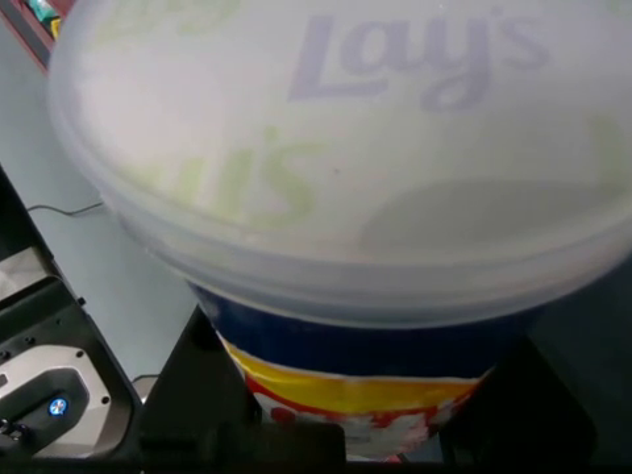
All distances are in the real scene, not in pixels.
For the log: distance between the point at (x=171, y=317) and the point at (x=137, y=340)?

0.1 meters.

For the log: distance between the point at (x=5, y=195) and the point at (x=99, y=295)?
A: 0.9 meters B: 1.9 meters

A: 0.9 meters

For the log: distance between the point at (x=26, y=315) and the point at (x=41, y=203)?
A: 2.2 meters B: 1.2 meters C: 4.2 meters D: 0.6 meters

B: 1.2 meters

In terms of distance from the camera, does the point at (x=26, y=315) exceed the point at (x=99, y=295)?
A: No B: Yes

A: No

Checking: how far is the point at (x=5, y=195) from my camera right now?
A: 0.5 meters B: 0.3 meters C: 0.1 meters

A: 0.5 meters

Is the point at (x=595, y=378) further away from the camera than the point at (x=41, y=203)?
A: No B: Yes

A: No

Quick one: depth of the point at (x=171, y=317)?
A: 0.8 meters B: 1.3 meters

B: 1.3 meters

